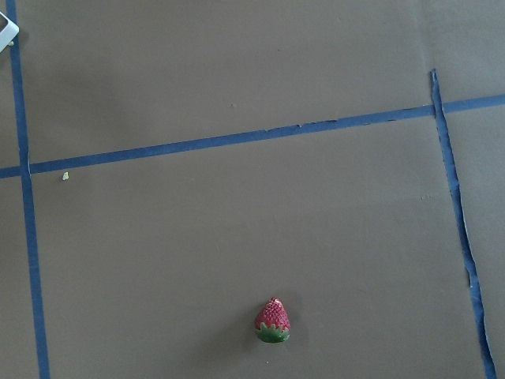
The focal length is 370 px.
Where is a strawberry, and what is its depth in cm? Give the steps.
Location: (272, 325)
Edge pixels: (265, 305), (277, 341)
Apparent size = sqrt((277 - 265)^2 + (341 - 305)^2) = 38 px
True size: about 3.0 cm
Depth = focal length * true size / apparent size = 370 * 3.0 / 38 = 29.2 cm
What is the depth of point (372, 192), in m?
0.34
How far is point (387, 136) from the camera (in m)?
0.35
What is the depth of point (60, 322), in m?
0.34
